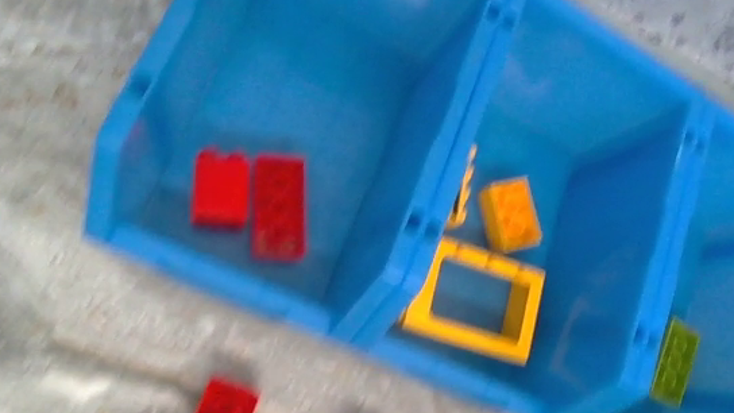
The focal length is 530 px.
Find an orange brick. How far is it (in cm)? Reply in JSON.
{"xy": [510, 213], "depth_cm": 39.1}
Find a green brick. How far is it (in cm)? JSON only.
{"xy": [675, 359], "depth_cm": 42.8}
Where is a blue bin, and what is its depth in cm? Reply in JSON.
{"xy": [139, 100], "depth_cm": 23.0}
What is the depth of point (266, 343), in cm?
34.7
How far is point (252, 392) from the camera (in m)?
0.320
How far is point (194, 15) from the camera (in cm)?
24.8
